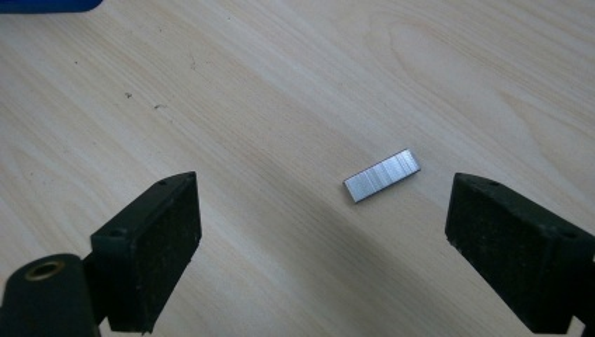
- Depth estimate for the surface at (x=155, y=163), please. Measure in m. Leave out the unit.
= 0.168
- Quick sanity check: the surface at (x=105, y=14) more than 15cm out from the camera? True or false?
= True
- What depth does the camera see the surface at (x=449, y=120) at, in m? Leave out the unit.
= 0.159
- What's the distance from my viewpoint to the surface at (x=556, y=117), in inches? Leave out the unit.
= 6.1
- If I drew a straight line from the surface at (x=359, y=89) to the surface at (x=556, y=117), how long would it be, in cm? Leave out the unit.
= 10.0
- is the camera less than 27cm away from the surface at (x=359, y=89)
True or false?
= True
